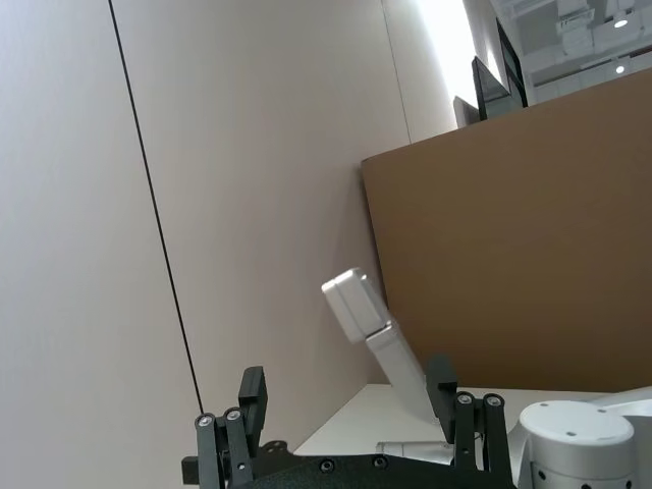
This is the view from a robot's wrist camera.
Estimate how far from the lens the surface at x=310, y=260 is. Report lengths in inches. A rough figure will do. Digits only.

32

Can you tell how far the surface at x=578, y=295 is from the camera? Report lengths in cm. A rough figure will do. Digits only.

82

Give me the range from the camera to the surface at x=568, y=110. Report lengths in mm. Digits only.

802

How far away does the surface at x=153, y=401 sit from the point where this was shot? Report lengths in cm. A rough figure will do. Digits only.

50

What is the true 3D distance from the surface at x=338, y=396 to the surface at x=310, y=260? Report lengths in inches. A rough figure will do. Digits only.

11

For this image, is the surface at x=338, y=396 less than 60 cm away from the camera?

nope

